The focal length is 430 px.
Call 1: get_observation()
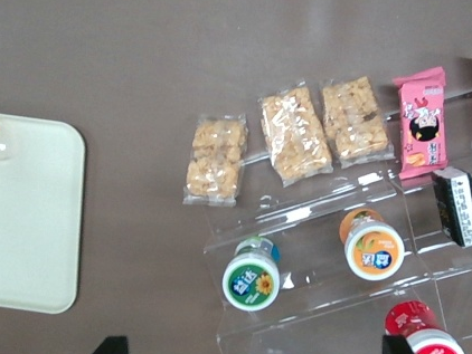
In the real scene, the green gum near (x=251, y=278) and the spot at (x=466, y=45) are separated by 39.3 centimeters, point to point.
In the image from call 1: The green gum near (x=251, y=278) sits 41.4 centimeters from the camera.
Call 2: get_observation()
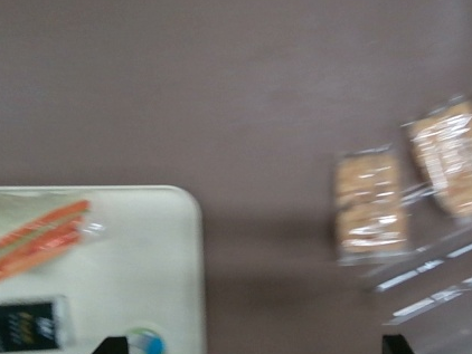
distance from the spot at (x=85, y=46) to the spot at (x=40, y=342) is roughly 32.1 centimeters
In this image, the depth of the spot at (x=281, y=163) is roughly 46.2 centimeters.
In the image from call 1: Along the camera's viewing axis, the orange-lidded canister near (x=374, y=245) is 39.8 centimeters out.
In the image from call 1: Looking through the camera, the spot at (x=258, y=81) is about 55.8 centimeters away.
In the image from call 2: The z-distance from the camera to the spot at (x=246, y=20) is 45.8 centimeters.
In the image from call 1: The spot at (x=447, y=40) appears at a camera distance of 51.6 centimeters.
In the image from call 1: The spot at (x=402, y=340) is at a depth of 12.5 centimeters.
